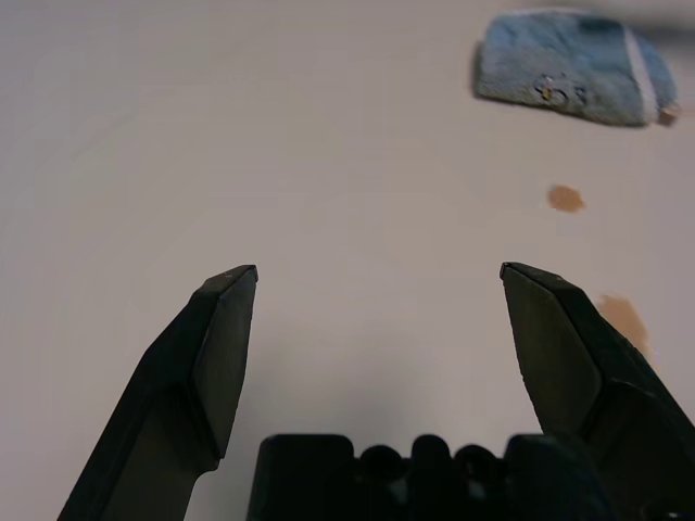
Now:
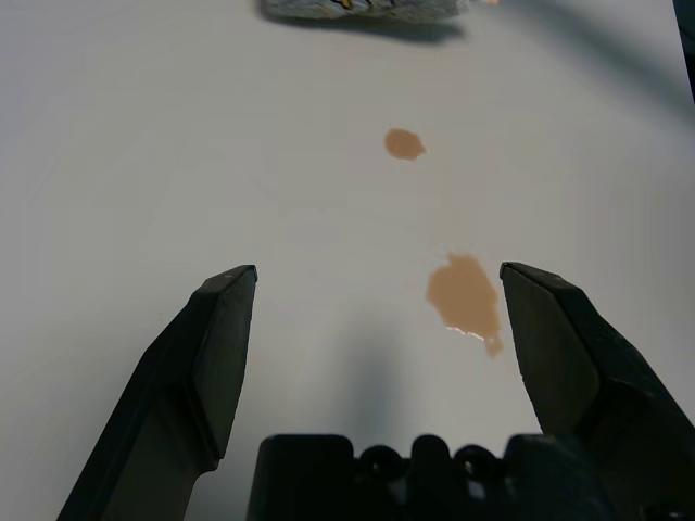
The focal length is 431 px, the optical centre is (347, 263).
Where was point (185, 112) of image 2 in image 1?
[385, 169]
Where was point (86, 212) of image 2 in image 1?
[315, 246]
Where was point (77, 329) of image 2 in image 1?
[310, 334]
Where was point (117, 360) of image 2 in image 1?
[338, 362]
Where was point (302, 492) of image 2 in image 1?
on the gripper
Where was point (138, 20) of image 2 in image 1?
[349, 92]
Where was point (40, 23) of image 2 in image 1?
[283, 99]
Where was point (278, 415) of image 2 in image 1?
[458, 427]
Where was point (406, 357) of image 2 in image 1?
hidden
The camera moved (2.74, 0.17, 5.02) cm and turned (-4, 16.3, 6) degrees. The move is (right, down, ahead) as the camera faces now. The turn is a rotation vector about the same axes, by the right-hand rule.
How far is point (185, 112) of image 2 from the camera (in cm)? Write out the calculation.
Match in image 1: (385, 169)
Lens distortion: small
Corrected for the turn = (385, 169) rotated by (4, -16.3, -6) degrees = (249, 138)
Disparity in x = 249 − 185 = 64 px
Pixels from centre = 249 − 347 = -98 px
Depth = (focal length × move right − pixels from centre × move ahead) ÷ disparity = (431 × 2.74 − (-98) × 5.02) ÷ 64 = (1180.94 − (-491.96)) ÷ 64 = 1672.9 ÷ 64 = 26.1 cm
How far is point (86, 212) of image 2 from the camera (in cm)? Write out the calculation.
Match in image 1: (315, 246)
Lens distortion: small
Corrected for the turn = (315, 246) rotated by (4, -16.3, -6) degrees = (182, 224)
Disparity in x = 182 − 86 = 96 px
Pixels from centre = 182 − 347 = -165 px
Depth = (focal length × move right − pixels from centre × move ahead) ÷ disparity = (431 × 2.74 − (-165) × 5.02) ÷ 96 = (1180.94 − (-828.3)) ÷ 96 = 2009.24 ÷ 96 = 20.9 cm
